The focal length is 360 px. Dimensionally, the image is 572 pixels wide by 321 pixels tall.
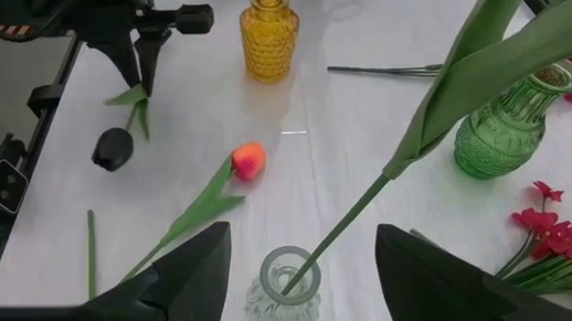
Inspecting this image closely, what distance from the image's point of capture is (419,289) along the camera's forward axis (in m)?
0.08

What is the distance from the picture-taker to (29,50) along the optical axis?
1.73 meters

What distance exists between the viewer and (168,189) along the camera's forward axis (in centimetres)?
37.2

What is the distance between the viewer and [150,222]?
13.70 inches

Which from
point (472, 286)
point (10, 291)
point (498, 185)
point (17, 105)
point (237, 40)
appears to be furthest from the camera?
point (17, 105)

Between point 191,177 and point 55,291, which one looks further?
point 191,177

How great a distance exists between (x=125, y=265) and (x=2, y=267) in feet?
0.37

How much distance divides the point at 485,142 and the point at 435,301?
338mm

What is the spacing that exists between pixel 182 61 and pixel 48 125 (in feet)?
0.62

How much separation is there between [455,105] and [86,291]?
0.33 m

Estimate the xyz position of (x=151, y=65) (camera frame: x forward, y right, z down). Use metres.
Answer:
(0.385, -0.147, -0.103)

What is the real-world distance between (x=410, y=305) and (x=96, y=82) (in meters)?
0.48

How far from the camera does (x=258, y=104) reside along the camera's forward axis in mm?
454

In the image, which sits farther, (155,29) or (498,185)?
(498,185)

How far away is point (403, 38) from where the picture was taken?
55.3 cm

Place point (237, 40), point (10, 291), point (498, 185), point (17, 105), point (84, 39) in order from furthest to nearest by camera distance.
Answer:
1. point (17, 105)
2. point (237, 40)
3. point (498, 185)
4. point (84, 39)
5. point (10, 291)

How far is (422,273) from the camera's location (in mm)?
78

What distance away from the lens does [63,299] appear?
298 millimetres

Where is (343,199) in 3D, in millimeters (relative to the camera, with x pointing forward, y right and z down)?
(380, 61, 41)

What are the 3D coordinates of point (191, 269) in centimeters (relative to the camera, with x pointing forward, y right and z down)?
(6.9, -1.9, 2.2)

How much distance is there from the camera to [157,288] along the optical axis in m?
0.06

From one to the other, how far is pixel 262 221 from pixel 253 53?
0.21 meters
